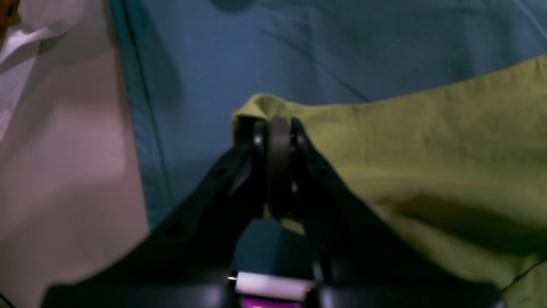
how far is it point (108, 244) to point (527, 149)
Answer in cm. Answer in JSON.
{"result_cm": 37.0}
Work out how far point (269, 12) is from point (362, 179). Answer in cm. Answer in JSON.
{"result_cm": 16.9}
Less than 10cm from the camera: is that where point (362, 179) is? Answer in JSON.
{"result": false}
Would point (499, 120) be more than 50cm from the camera in this shot? Answer in JSON.
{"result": false}
how far away is point (86, 223) from point (499, 120)
Answer in cm. Answer in JSON.
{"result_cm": 37.4}
